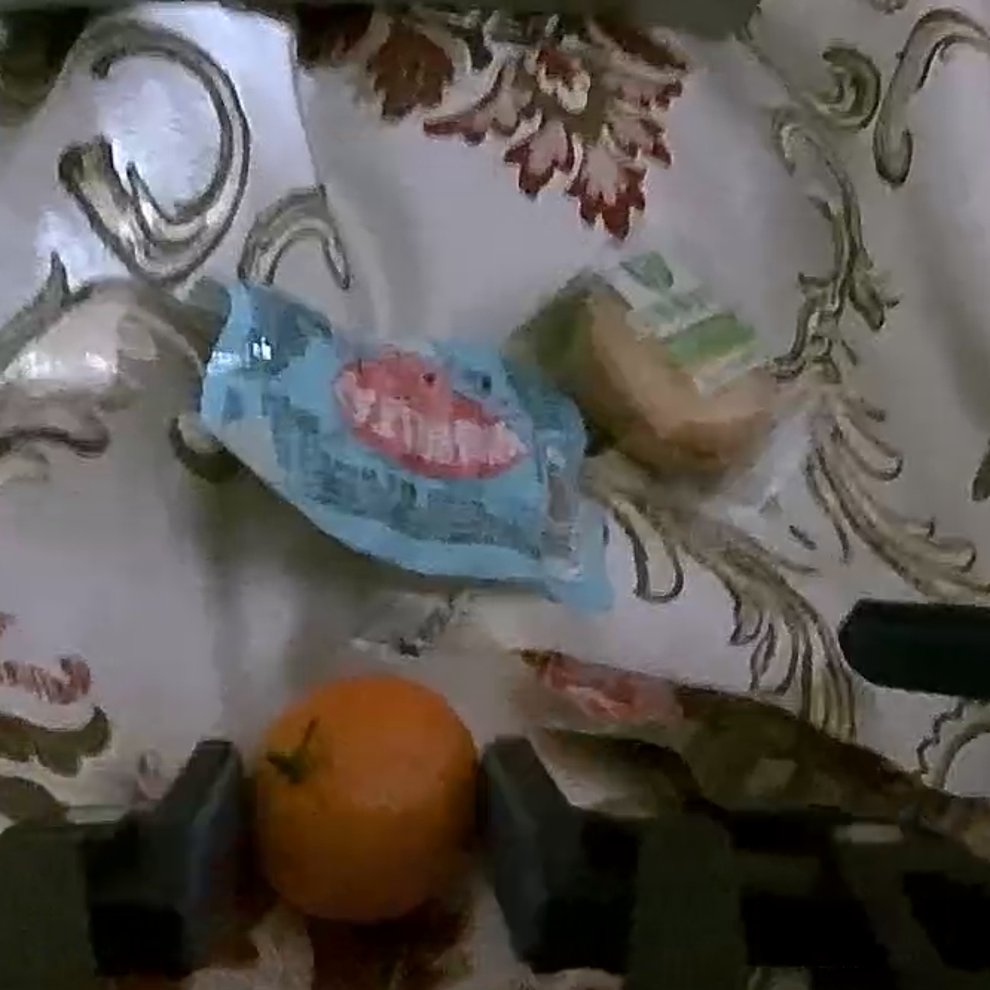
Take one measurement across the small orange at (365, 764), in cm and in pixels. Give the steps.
Physical size ~ 3.3 cm
Edges: (365, 675), (365, 920)
Size in the image = 920 - 675 = 245 px
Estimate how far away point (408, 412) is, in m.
0.212
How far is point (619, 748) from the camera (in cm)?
17.6
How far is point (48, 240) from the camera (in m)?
0.193
